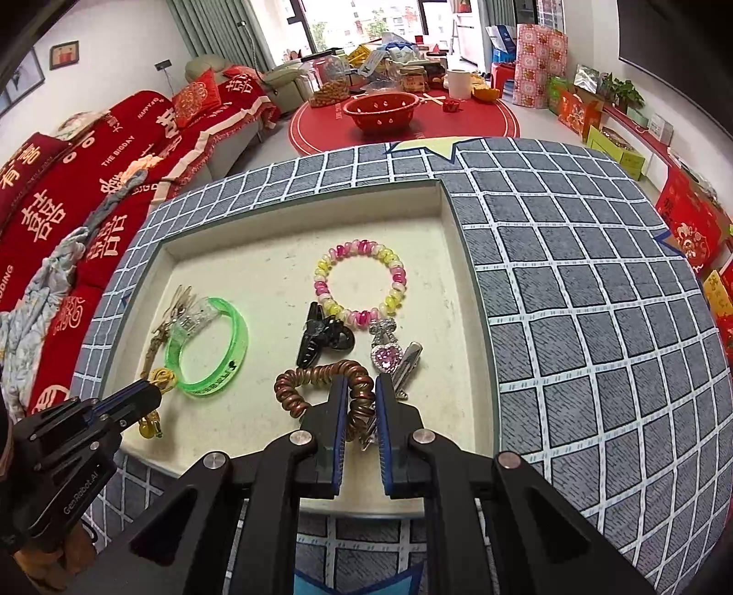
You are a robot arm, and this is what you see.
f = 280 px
[request] Which one's further back, the shallow cream tray at (462, 256) or point (501, 469)?
a. point (501, 469)
b. the shallow cream tray at (462, 256)
[reply] b
[request] Which one's nearer, the heart hairpin at (388, 358) or point (188, 134)?
a. point (188, 134)
b. the heart hairpin at (388, 358)
[reply] b
[request] Based on this photo, what's the distance between point (340, 331) and point (254, 391)?
a. 36.0 cm
b. 12.0 cm
c. 20.8 cm
d. 6.9 cm
[reply] d
[request] How far does the grey grid tablecloth at (573, 298) lie from the point of view of this shot?
a. 15.6 cm
b. 7.9 cm
[reply] a
[request] How much distance separates the camera from point (423, 276)?
a. 18.9 cm
b. 36.0 cm
[reply] a
[request] How long would a straight line from the grey grid tablecloth at (573, 298) to the heart hairpin at (388, 358) be?
a. 27.7 cm
b. 13.9 cm
[reply] b
